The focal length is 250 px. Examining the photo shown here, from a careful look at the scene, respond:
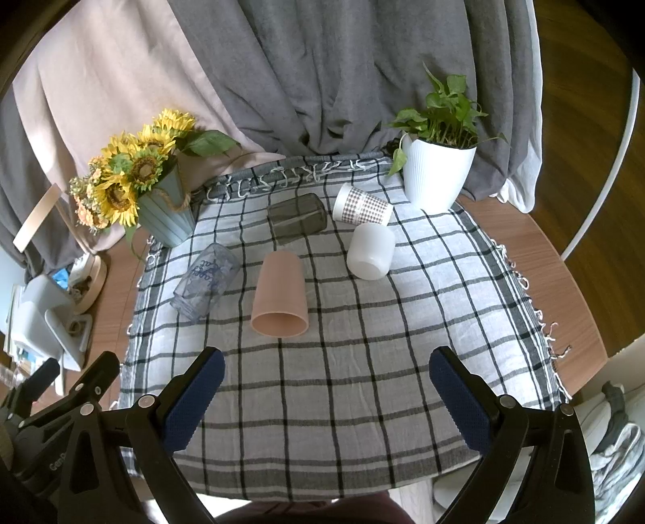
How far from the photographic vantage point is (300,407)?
28.0cm

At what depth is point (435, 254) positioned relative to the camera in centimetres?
39.4

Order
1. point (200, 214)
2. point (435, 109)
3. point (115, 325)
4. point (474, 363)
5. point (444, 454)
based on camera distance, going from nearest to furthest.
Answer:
1. point (444, 454)
2. point (474, 363)
3. point (435, 109)
4. point (115, 325)
5. point (200, 214)

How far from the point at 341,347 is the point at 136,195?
38.4 cm

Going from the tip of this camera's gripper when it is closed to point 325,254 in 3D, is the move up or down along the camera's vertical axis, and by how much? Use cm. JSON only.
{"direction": "up", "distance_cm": 7.3}

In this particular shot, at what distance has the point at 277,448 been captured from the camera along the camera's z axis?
24.8 centimetres

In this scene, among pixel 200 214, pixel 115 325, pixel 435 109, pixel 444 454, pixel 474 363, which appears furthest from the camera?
pixel 200 214

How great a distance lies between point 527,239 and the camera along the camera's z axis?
40.2cm

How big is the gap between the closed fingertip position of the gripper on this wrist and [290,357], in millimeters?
209

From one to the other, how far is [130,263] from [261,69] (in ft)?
1.731

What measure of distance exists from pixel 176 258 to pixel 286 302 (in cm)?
31.7

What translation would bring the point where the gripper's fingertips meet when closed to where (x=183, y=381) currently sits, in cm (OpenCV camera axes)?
(-5.4, 0.2, -5.4)

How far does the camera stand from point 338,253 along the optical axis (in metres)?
0.415

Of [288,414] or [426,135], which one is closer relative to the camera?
[288,414]

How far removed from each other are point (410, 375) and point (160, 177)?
51.5 cm

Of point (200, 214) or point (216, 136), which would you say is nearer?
point (216, 136)

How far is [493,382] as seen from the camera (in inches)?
10.22

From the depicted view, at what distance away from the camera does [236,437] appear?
0.258m

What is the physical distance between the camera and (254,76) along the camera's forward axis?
33.1cm

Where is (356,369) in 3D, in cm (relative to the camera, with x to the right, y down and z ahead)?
(4.0, 11.8, 30.3)

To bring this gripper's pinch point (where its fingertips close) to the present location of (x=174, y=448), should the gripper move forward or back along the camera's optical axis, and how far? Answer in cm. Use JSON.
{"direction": "back", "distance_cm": 7.4}

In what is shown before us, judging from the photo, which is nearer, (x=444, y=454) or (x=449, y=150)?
(x=444, y=454)

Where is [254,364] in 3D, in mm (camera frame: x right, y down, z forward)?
(-98, 120, 318)

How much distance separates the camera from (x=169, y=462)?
0.041m

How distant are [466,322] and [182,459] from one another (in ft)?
1.497

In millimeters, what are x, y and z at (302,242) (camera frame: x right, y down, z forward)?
(-42, -61, 438)

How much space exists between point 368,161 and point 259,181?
264 millimetres
